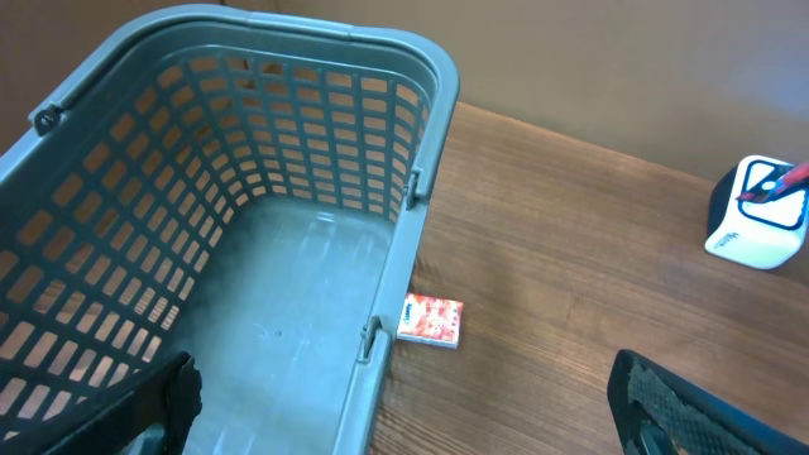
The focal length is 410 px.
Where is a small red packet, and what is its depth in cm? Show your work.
Location: (431, 315)
Edges: (426, 343), (434, 297)
Size in pixels = sqrt((434 - 426)**2 + (343 - 297)**2) = 47 px
True size ~ 5.4 cm
Depth = focal length * true size / size in pixels = 410 * 5.4 / 47 = 47.1 cm
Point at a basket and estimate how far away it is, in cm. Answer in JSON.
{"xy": [220, 168], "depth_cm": 48.8}
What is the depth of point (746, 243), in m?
0.52
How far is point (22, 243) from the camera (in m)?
0.30
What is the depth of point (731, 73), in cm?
51.9
